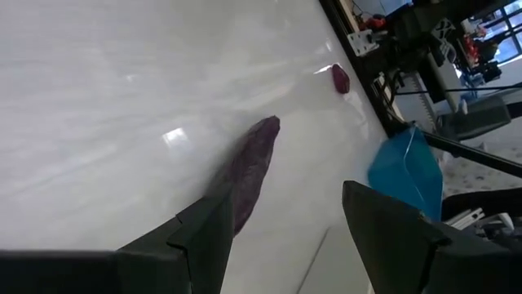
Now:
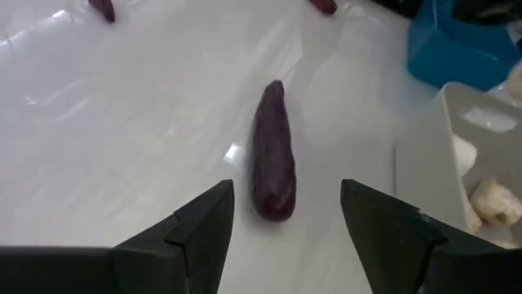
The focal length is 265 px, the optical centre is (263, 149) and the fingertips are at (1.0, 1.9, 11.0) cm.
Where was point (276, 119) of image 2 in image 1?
[261, 151]
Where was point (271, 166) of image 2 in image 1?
[239, 190]
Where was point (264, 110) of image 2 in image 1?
[256, 137]
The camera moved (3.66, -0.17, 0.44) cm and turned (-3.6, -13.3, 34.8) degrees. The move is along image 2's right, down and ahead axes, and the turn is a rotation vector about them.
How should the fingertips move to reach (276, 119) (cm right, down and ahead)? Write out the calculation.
In image 1: (261, 151)
Lens distortion: small
With the camera's turn undone = (261, 151) rotated by (3.6, 13.3, -34.8) degrees = (316, 117)
Shift in x = 316 - 276 = 40 px
Pixels from centre = 316 - 263 = 53 px
Depth = (focal length * move right - pixels from centre * move ahead) / shift = (265 * 3.66 - 53 * 0.44) / 40 = (969.9 - 23.32) / 40 = 946.58 / 40 = 23.7 cm
Right of the camera = (x - centre x) * depth / focal length = (276 - 263) * 23.7 / 265 = 1.2 cm
Down from the camera = (y - centre y) * depth / focal length = (119 - 149) * 23.7 / 265 = -2.7 cm
Offset = (right, down, depth) - fingertips = (1.2, -2.7, 23.7) - (1.0, 1.9, 11.0) = (0.2, -4.6, 12.7) cm
Would closing now pinch that exact spot? no
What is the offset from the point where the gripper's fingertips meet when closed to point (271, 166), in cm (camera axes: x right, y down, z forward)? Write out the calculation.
In image 1: (239, 190)
Lens distortion: small
With the camera's turn undone = (239, 190) rotated by (3.6, 13.3, -34.8) degrees = (320, 163)
Shift in x = 320 - 271 = 49 px
Pixels from centre = 320 - 263 = 57 px
Depth = (focal length * move right - pixels from centre * move ahead) / shift = (265 * 3.66 - 57 * 0.44) / 49 = (969.9 - 25.08) / 49 = 944.82 / 49 = 19.3 cm
Right of the camera = (x - centre x) * depth / focal length = (271 - 263) * 19.3 / 265 = 0.6 cm
Down from the camera = (y - centre y) * depth / focal length = (166 - 149) * 19.3 / 265 = 1.2 cm
Offset = (right, down, depth) - fingertips = (0.6, 1.2, 19.3) - (1.0, 1.9, 11.0) = (-0.4, -0.7, 8.3) cm
Would closing now pinch that exact spot? no
